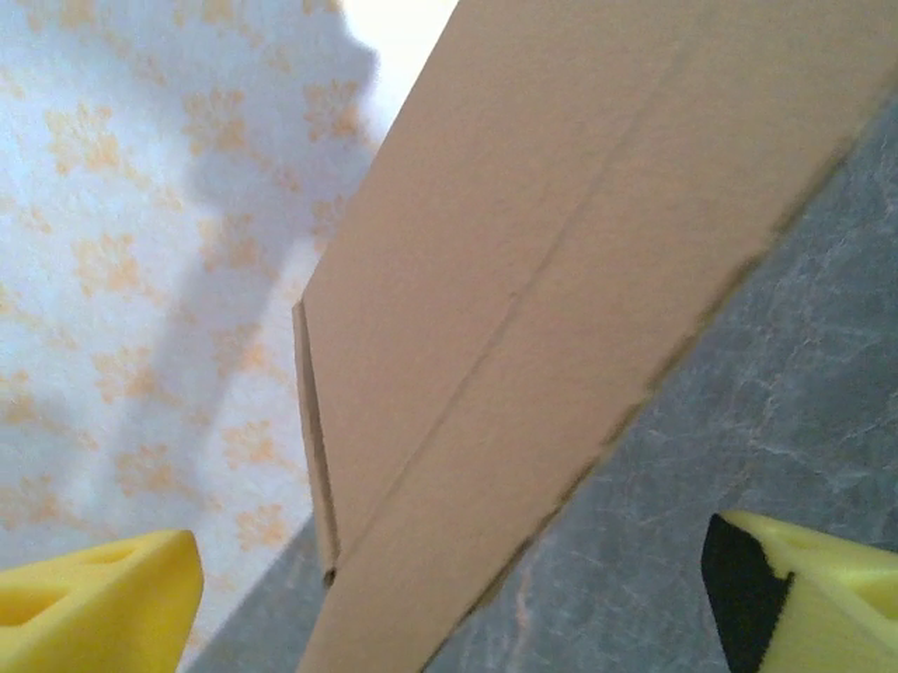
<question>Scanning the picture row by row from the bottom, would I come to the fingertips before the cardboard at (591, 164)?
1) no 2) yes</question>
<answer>2</answer>
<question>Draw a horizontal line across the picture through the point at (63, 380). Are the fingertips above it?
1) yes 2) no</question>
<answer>2</answer>
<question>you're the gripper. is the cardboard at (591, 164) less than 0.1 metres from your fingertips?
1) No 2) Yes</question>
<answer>2</answer>
